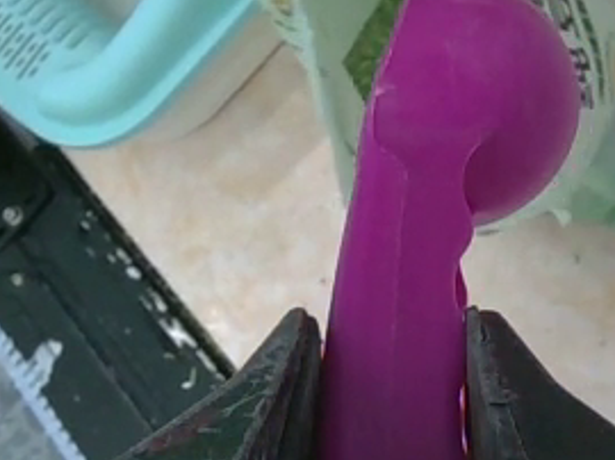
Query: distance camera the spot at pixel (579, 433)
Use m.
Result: 0.090
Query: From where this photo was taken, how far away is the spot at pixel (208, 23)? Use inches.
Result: 21.9
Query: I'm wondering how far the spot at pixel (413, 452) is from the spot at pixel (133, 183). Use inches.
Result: 23.4
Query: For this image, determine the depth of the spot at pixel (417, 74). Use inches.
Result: 7.1
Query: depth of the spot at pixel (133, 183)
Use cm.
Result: 68.9
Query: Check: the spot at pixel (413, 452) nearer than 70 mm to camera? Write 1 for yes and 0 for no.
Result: 0
